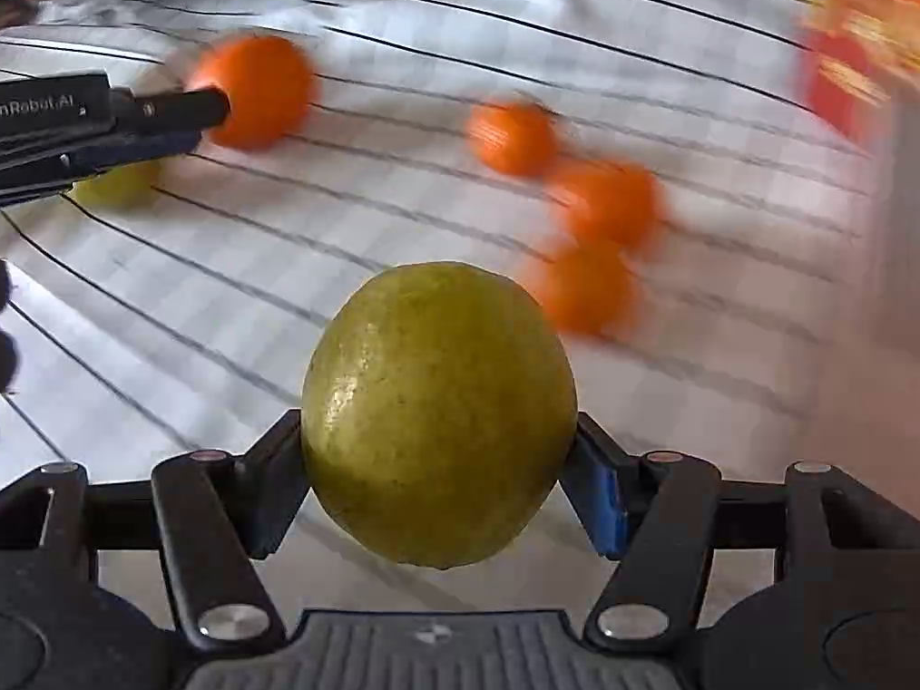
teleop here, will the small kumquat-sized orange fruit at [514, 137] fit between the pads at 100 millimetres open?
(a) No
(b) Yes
(b)
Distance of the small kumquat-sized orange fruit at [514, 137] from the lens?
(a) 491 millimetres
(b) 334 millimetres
(b)
